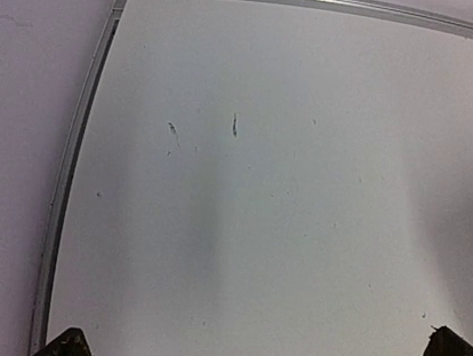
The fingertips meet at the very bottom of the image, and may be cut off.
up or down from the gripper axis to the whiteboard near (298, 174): Down.
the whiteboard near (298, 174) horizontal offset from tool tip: Right 3 cm.
